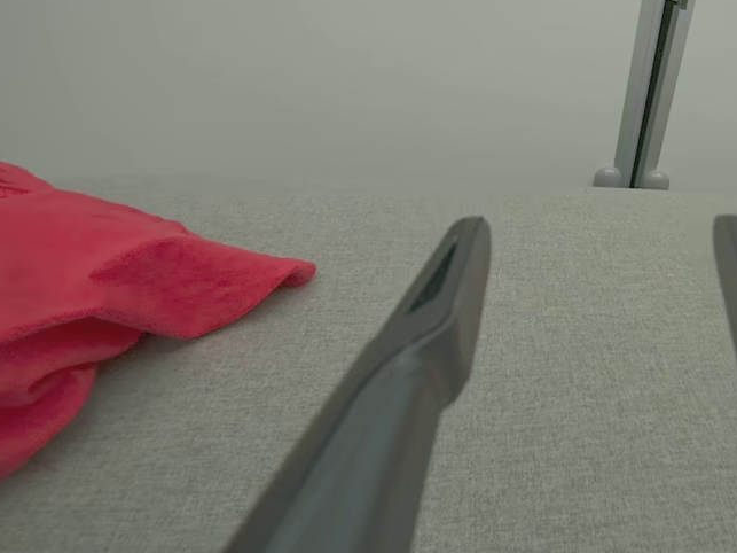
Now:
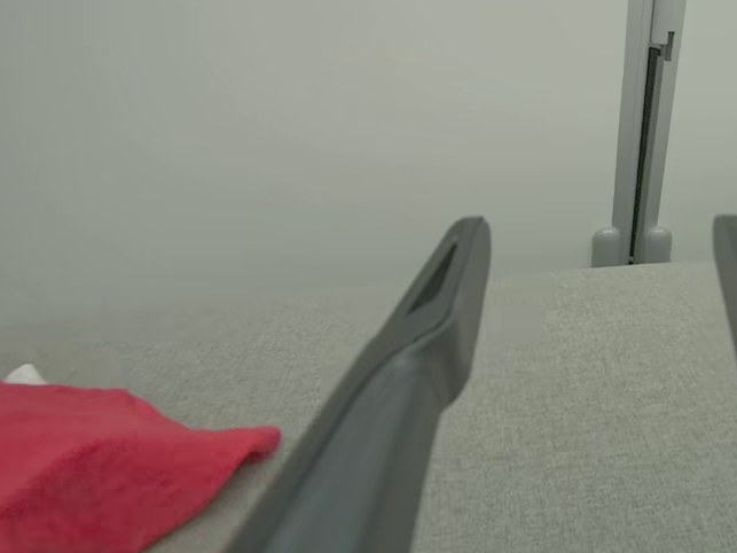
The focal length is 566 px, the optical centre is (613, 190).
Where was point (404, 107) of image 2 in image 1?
[428, 28]
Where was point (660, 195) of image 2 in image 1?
[662, 140]
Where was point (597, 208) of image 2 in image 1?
[601, 144]
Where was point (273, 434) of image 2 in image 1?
[309, 266]
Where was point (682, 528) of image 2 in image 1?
[646, 369]
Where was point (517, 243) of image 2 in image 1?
[523, 172]
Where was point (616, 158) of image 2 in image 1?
[623, 100]
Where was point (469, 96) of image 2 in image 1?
[490, 24]
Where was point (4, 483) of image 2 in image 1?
[98, 255]
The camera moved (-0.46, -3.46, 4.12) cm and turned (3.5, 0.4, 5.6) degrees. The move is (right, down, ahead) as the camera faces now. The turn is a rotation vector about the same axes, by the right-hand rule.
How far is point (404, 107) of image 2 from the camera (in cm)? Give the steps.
Match in image 1: (428, 28)
Lens distortion: small
Without the rotation = (428, 28) rotated by (-3.5, -0.4, -5.6) degrees = (413, 83)
Shift in y = 83 − 107 = -24 px
Pixels from centre = 83 − 190 = -107 px
Depth = (focal length × move down − pixels from centre × move ahead) / shift = (566 × (-3.46) − (-107) × 4.12) / (-24) = (-1958.36 − (-440.84)) / (-24) = -1517.52 / (-24) = 63.2 cm
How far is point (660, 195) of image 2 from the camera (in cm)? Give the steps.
Match in image 1: (662, 140)
Lens distortion: small
Without the rotation = (662, 140) rotated by (-3.5, -0.4, -5.6) degrees = (654, 170)
Shift in y = 170 − 195 = -25 px
Pixels from centre = 170 − 190 = -20 px
Depth = (focal length × move down − pixels from centre × move ahead) / shift = (566 × (-3.46) − (-20) × 4.12) / (-25) = (-1958.36 − (-82.4)) / (-25) = -1875.96 / (-25) = 75.0 cm
